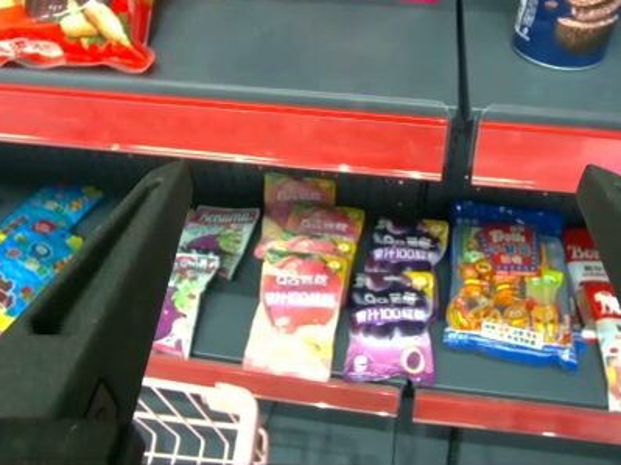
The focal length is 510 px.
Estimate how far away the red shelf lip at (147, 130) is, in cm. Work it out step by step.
True size ≈ 4.0 cm
Endpoints: (146, 152), (150, 95)
Size in the image = √((150 − 146)² + (152 − 95)²) = 57 px
Distance = focal length × true size ÷ size in the image = 510 × 4.0 ÷ 57 = 35.8 cm
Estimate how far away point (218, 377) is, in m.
0.646
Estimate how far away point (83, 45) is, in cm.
36.1
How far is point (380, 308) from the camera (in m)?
0.676
